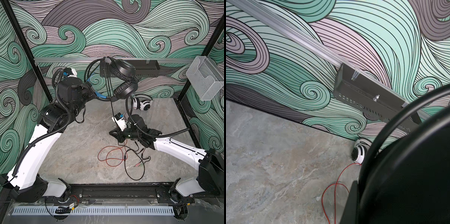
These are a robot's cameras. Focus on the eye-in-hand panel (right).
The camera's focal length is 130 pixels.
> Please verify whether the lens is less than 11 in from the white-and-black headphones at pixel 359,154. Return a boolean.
False
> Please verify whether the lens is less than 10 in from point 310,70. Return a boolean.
False
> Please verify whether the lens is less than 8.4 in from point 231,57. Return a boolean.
False
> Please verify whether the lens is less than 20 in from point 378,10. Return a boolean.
True
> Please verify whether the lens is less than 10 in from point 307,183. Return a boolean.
False
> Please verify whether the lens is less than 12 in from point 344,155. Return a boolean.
False
